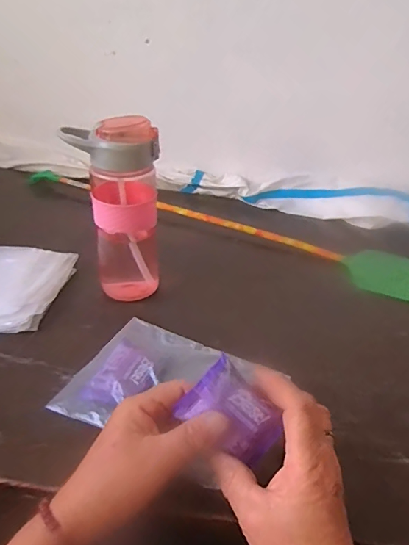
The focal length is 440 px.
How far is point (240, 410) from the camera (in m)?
0.336
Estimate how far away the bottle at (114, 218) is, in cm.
54.3
